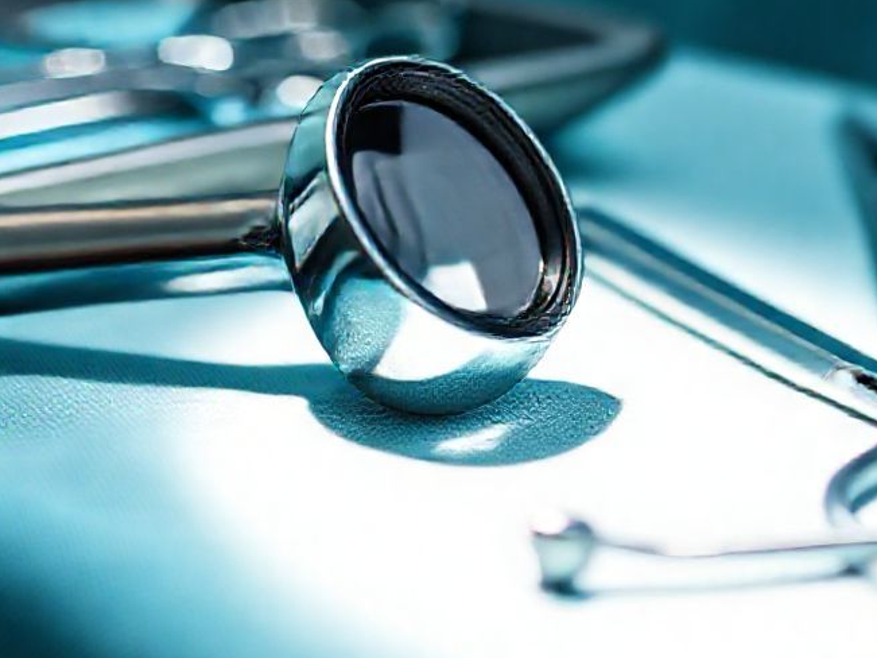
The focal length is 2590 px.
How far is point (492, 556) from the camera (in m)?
0.283
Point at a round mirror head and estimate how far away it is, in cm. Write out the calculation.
Location: (426, 236)
Opposite edges: (371, 61), (481, 403)
Apparent size = sqrt((481 - 371)^2 + (403 - 61)^2) = 359 px
Real size: about 4.2 cm
Distance = focal length * real size / apparent size = 2590 * 4.2 / 359 = 30.3 cm
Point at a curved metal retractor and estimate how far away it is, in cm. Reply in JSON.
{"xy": [835, 387], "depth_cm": 31.6}
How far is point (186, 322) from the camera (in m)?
0.337
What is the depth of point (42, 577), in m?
0.284
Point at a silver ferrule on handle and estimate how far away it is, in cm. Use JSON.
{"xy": [45, 256], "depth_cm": 31.6}
